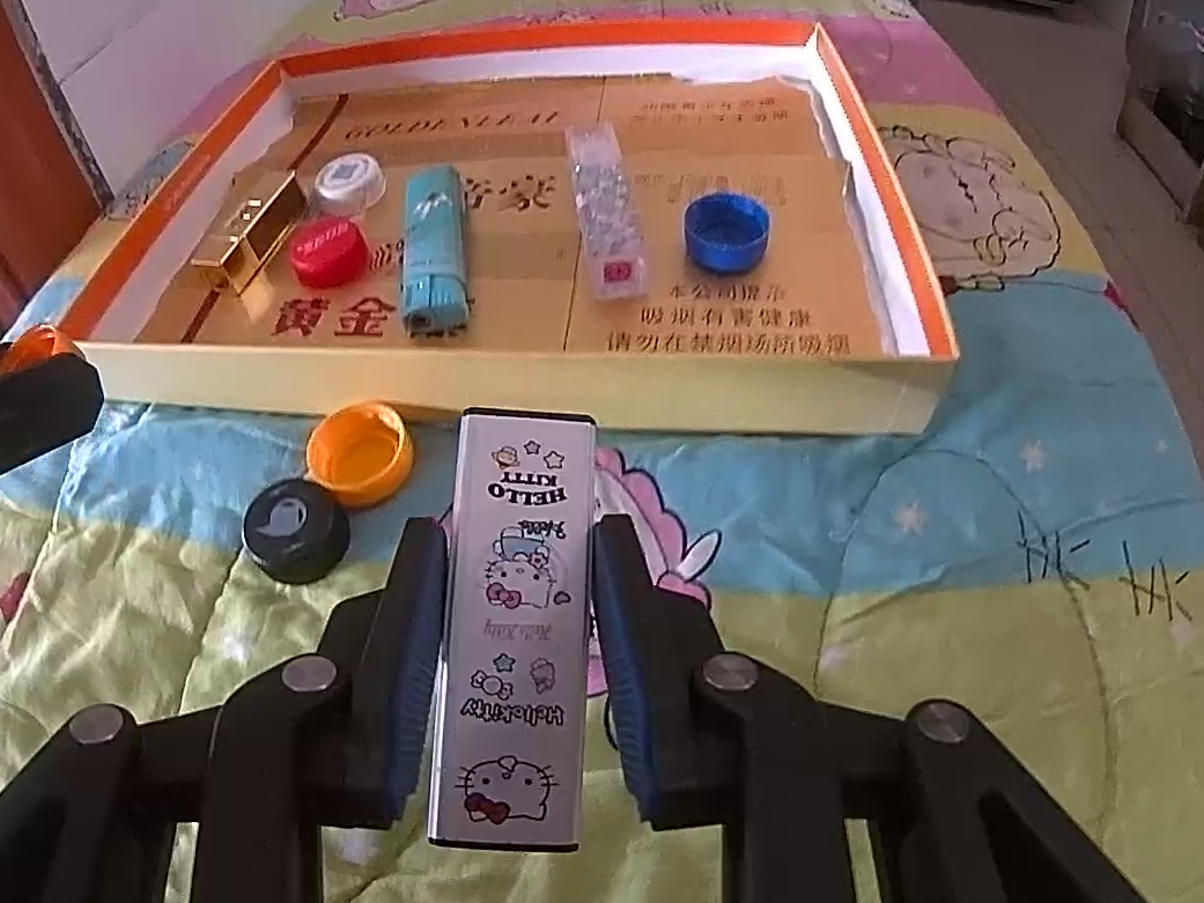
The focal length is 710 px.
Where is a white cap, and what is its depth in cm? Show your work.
Pixel: (353, 184)
Edge pixels: (318, 205), (379, 164)
Size in pixels = sqrt((379 - 318)^2 + (205 - 164)^2) = 73 px
Physical size ≈ 3.1 cm
Depth = focal length * physical size / size in pixels = 710 * 3.1 / 73 = 30.2 cm
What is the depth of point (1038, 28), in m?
1.539
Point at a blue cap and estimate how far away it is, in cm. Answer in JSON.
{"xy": [725, 227], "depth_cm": 24.4}
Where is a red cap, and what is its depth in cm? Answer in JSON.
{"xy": [327, 252], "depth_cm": 25.9}
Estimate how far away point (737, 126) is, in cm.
29.7
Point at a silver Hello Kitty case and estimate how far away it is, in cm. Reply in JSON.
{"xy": [514, 649], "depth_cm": 10.8}
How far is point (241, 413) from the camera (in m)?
0.227
